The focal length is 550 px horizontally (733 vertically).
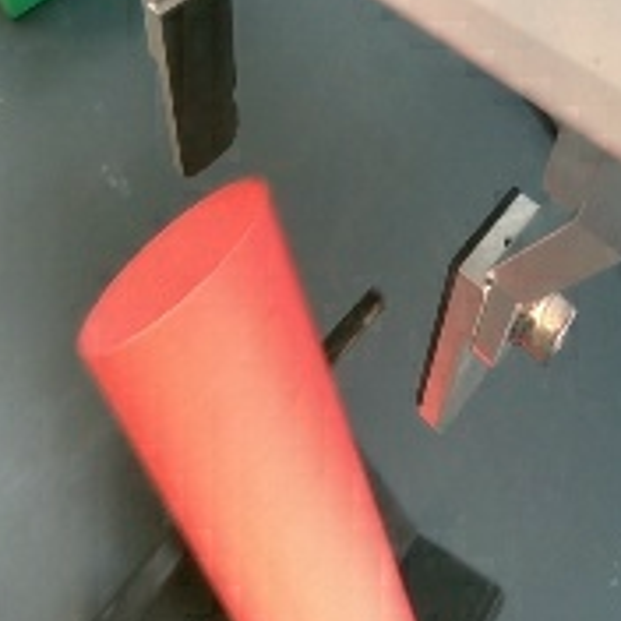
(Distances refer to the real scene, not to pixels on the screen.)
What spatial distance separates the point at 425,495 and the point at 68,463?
157 millimetres

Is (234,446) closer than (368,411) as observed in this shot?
Yes

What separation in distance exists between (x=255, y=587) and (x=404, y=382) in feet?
0.463

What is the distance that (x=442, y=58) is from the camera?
336 mm

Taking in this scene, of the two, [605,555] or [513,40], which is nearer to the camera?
[513,40]

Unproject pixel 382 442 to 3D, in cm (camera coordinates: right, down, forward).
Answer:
(3.3, 4.6, 25.5)

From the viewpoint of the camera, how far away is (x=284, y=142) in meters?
0.279

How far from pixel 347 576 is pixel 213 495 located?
5.0cm

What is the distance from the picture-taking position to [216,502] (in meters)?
0.129

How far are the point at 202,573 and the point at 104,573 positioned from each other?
0.037 meters

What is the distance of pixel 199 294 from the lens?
0.112 m

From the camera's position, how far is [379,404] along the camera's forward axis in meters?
0.260

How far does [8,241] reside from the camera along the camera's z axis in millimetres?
218

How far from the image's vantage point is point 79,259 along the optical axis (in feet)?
0.745

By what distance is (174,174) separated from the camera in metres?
0.253

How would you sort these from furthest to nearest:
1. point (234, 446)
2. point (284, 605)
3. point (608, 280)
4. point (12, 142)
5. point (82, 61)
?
point (608, 280) > point (82, 61) > point (12, 142) > point (284, 605) > point (234, 446)

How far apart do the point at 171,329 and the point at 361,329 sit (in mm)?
88

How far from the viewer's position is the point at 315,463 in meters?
0.141

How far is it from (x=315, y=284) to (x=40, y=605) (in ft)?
0.505

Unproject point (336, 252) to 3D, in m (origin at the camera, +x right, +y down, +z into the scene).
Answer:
(0.013, -0.021, 0.274)

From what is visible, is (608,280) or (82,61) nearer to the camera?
(82,61)

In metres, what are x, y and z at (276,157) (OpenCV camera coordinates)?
(-0.017, -0.057, 0.276)

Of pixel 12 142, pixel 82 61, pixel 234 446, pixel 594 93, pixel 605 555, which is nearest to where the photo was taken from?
pixel 594 93
